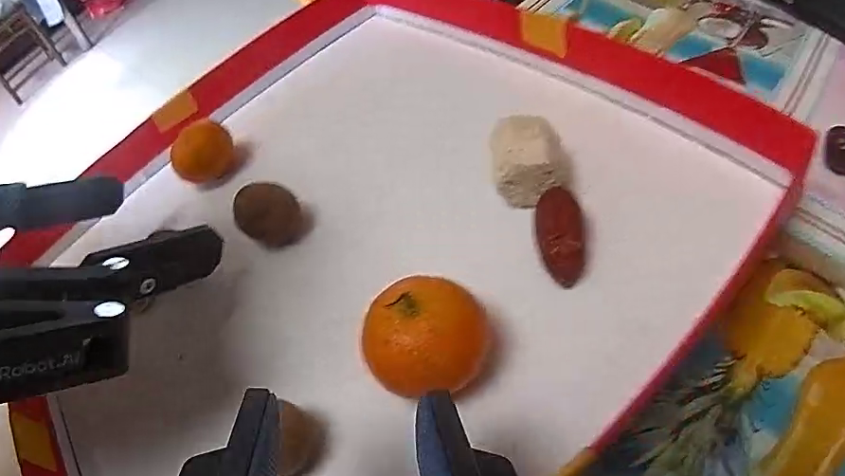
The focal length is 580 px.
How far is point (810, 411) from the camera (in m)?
0.126
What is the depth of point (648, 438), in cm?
14.4
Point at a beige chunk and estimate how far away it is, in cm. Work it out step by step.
Location: (526, 146)
Edges: (524, 115), (533, 206)
Apparent size = √((533 − 524)² + (206 − 115)²) = 91 px
Physical size ≈ 3.1 cm
Distance = focal length × physical size / apparent size = 580 × 3.1 / 91 = 19.8 cm
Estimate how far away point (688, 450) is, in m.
0.137
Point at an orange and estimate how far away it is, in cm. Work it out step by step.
Location: (426, 335)
Edges: (361, 336), (491, 336)
Apparent size = 491 − 361 = 130 px
Physical size ≈ 3.5 cm
Distance = focal length × physical size / apparent size = 580 × 3.5 / 130 = 15.6 cm
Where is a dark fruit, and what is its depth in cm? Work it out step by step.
Location: (268, 210)
Edges: (233, 215), (302, 215)
Apparent size = 302 − 233 = 69 px
Physical size ≈ 2.6 cm
Distance = focal length × physical size / apparent size = 580 × 2.6 / 69 = 21.9 cm
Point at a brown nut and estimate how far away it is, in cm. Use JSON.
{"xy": [558, 215], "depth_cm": 17.0}
